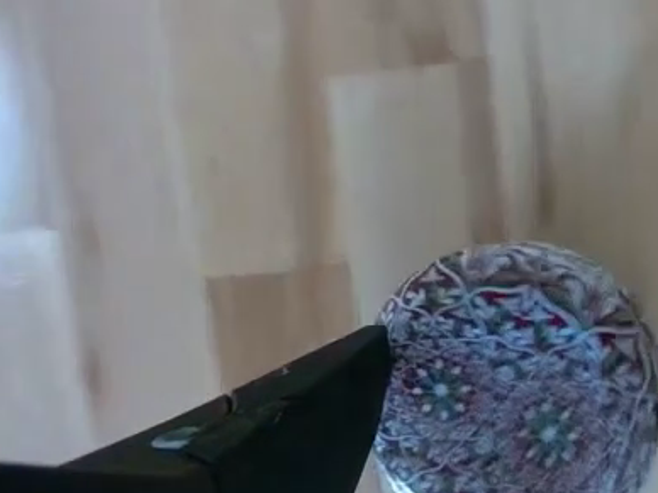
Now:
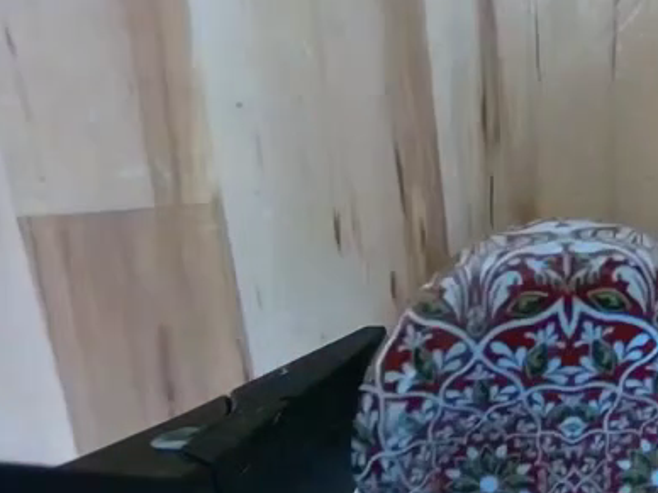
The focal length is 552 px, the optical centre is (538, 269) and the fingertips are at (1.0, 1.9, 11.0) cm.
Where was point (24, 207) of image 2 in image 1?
[208, 272]
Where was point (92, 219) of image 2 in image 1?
[256, 278]
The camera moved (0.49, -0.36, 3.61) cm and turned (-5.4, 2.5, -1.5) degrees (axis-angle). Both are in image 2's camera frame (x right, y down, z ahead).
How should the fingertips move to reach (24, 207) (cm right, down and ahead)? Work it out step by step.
In image 1: (208, 272)
Lens distortion: small
With the camera's turn undone = (208, 272) rotated by (5.4, -2.5, 1.5) degrees = (173, 210)
Disparity in x = 173 - 24 = 149 px
Pixels from centre = 173 - 538 = -365 px
Depth = (focal length * move right - pixels from centre * move ahead) / disparity = (552 * 0.49 - (-365) * 3.61) / 149 = (270.48 - (-1317.65)) / 149 = 1588.13 / 149 = 10.7 cm
Right of the camera = (x - centre x) * depth / focal length = (24 - 538) * 10.7 / 552 = -10.0 cm
Down from the camera = (y - centre y) * depth / focal length = (207 - 269) * 10.7 / 552 = -1.2 cm
From the fingertips = (right, down, depth) - fingertips = (-10.0, -1.2, 10.7) - (1.0, 1.9, 11.0) = (-11.0, -3.1, -0.3) cm
Between the fingers? no
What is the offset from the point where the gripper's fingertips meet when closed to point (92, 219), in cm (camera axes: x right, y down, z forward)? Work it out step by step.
In image 1: (256, 278)
Lens distortion: small
With the camera's turn undone = (256, 278) rotated by (5.4, -2.5, 1.5) degrees = (224, 218)
Disparity in x = 224 - 92 = 132 px
Pixels from centre = 224 - 538 = -314 px
Depth = (focal length * move right - pixels from centre * move ahead) / disparity = (552 * 0.49 - (-314) * 3.61) / 132 = (270.48 - (-1133.54)) / 132 = 1404.02 / 132 = 10.6 cm
Right of the camera = (x - centre x) * depth / focal length = (92 - 538) * 10.6 / 552 = -8.6 cm
Down from the camera = (y - centre y) * depth / focal length = (219 - 269) * 10.6 / 552 = -1.0 cm
From the fingertips = (right, down, depth) - fingertips = (-8.6, -1.0, 10.6) - (1.0, 1.9, 11.0) = (-9.6, -2.9, -0.4) cm
Between the fingers? no
